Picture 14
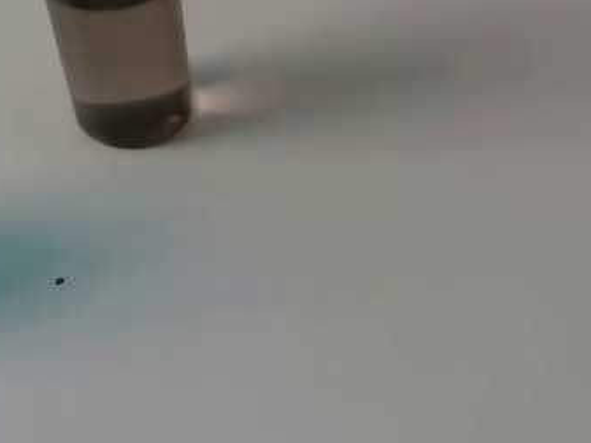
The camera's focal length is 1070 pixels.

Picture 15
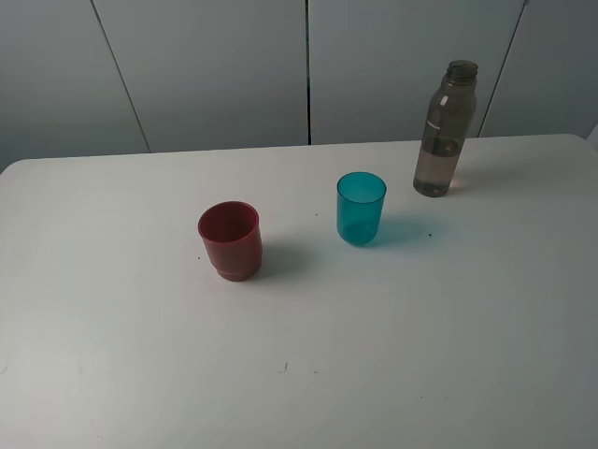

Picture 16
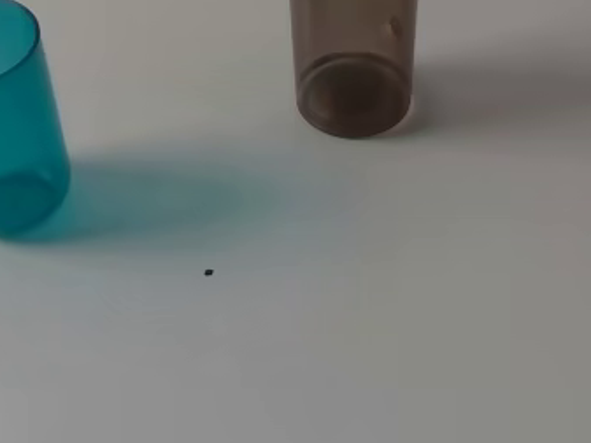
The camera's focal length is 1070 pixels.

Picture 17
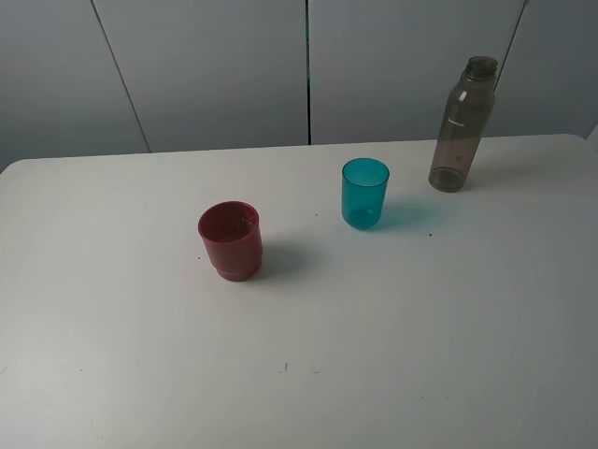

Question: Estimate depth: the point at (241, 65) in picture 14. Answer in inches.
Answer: approximately 22.7 inches

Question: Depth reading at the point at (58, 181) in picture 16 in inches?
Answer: approximately 19.0 inches

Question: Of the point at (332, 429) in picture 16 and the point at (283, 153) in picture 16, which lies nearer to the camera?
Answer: the point at (332, 429) in picture 16

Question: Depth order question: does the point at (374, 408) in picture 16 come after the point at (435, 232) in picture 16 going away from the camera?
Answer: nope

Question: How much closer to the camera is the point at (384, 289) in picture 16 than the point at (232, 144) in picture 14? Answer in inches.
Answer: 3.1 inches

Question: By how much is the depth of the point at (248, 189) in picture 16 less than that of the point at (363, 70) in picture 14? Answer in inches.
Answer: 3.0 inches

